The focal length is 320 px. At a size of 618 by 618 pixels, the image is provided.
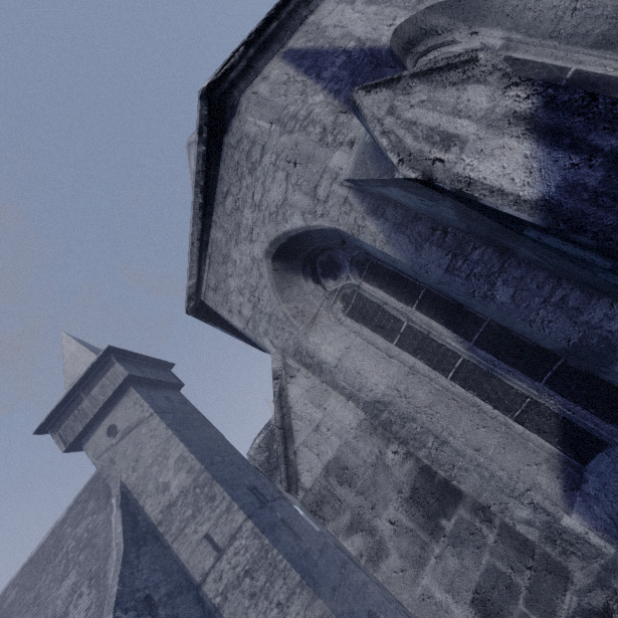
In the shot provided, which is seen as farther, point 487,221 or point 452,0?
point 452,0

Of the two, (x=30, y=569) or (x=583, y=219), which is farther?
(x=30, y=569)

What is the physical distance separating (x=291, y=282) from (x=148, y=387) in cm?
1305

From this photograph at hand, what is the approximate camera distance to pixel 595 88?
2.76 metres

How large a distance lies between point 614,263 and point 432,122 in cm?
104

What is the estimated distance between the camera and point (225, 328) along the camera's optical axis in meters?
5.67

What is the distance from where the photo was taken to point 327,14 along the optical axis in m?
3.64

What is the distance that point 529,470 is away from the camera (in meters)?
2.84

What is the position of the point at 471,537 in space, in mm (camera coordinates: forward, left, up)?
(2939, -1492, -2092)

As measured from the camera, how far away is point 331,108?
3.17m

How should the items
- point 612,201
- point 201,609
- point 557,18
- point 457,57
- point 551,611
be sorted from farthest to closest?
point 201,609, point 557,18, point 551,611, point 457,57, point 612,201

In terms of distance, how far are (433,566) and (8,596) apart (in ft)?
62.1

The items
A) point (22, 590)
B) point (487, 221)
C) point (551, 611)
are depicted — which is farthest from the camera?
point (22, 590)

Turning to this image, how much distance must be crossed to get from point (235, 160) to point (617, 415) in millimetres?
4349

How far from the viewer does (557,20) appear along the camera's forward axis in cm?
289

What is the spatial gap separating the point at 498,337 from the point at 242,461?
13492 mm

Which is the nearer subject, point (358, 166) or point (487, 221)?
point (487, 221)

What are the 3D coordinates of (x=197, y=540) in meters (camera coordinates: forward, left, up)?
(10.75, 3.73, -7.72)

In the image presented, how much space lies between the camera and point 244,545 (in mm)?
10317

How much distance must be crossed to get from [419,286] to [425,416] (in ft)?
4.26

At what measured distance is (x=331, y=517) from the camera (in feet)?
9.93

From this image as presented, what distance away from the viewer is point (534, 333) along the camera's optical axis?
250 centimetres

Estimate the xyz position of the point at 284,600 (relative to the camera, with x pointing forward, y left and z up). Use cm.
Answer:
(957, 72, -868)
